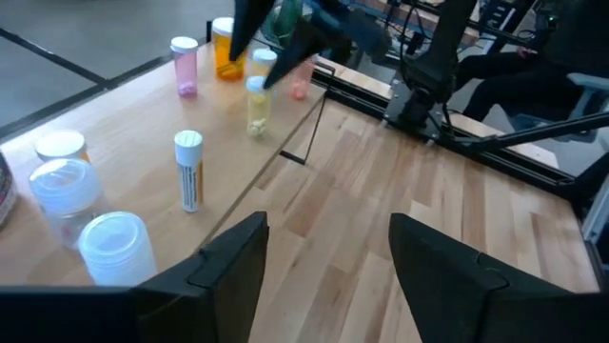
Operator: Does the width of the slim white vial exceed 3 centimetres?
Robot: no
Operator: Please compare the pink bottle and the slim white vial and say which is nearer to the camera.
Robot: the slim white vial
